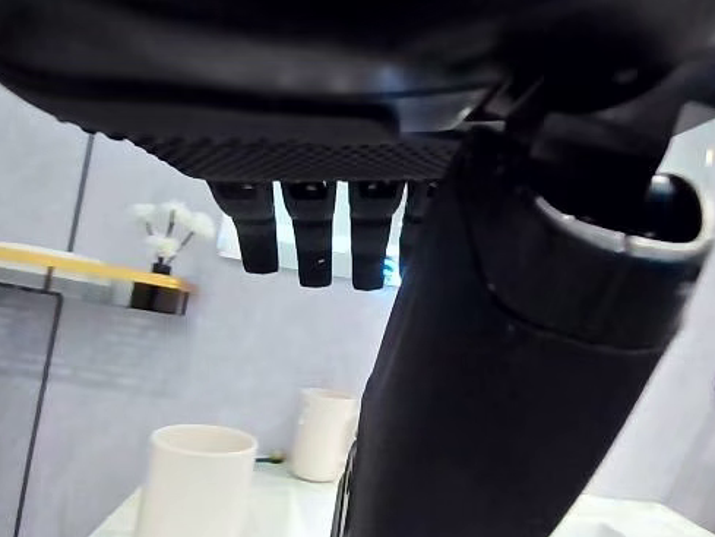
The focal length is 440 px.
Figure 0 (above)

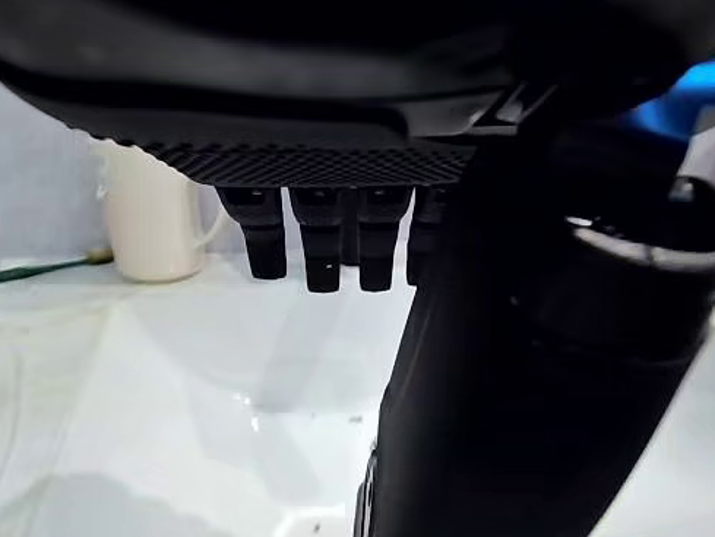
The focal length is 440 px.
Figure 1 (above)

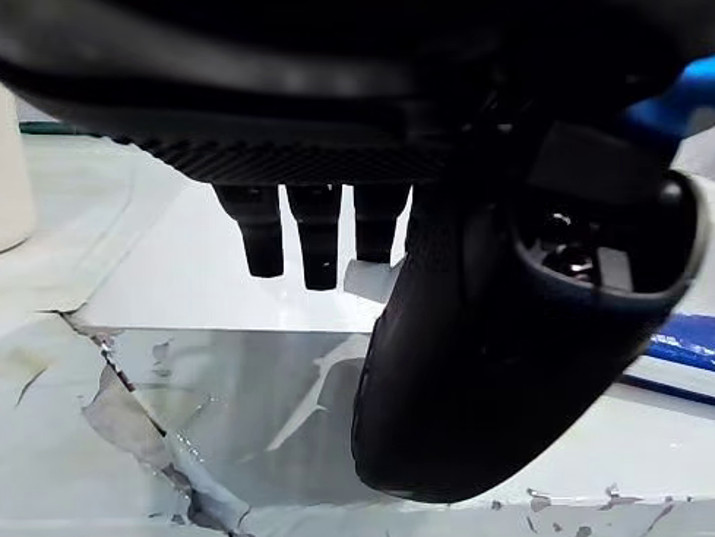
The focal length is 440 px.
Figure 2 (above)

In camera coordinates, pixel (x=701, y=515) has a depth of 4 inches.
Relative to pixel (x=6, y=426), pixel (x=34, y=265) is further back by 3 inches.
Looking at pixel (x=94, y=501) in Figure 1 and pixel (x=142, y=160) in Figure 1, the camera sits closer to pixel (x=94, y=501) in Figure 1.
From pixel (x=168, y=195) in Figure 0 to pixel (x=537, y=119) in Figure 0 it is 27 inches.
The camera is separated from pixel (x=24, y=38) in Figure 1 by 2 inches.
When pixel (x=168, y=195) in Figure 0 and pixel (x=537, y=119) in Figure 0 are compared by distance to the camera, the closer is pixel (x=537, y=119) in Figure 0.
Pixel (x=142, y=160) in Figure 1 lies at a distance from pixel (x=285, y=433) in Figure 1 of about 10 inches.
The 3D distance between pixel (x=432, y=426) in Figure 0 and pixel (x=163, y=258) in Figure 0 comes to 23 inches.
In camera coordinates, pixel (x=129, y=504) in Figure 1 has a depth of 8 inches.
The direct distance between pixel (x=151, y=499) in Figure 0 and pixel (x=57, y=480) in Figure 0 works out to 18 inches.
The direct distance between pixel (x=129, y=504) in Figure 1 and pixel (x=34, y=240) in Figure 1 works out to 13 inches.
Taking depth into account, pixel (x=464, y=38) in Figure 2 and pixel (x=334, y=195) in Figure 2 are 3 inches apart.
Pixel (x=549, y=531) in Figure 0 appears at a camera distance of 2 inches.
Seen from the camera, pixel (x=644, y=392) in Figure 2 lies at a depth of 6 inches.
